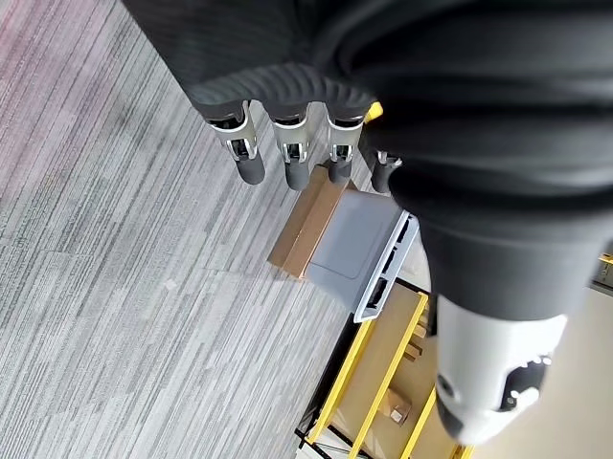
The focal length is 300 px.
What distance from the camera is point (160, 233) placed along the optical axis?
66.2 cm

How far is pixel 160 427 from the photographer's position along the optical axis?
937mm

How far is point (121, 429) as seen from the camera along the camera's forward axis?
81.2 centimetres

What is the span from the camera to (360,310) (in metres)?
0.903

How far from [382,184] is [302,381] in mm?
1864

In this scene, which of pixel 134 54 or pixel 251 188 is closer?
pixel 134 54

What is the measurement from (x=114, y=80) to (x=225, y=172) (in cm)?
28.2

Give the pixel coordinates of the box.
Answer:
[358, 249]

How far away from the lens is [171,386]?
2.953 feet

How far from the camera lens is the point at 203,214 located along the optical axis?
73.1 cm

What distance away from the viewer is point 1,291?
0.481 meters

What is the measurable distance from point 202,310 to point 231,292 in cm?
10.3

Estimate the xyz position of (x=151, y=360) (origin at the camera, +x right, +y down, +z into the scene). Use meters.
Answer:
(-0.428, 0.304, 0.799)

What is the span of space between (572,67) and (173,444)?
132.0 cm

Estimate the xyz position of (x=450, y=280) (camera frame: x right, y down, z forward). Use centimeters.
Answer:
(3.1, 0.8, 6.9)

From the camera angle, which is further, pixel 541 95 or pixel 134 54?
pixel 134 54

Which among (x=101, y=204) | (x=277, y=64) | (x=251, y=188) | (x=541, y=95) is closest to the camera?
(x=541, y=95)

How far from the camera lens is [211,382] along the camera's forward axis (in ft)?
3.467
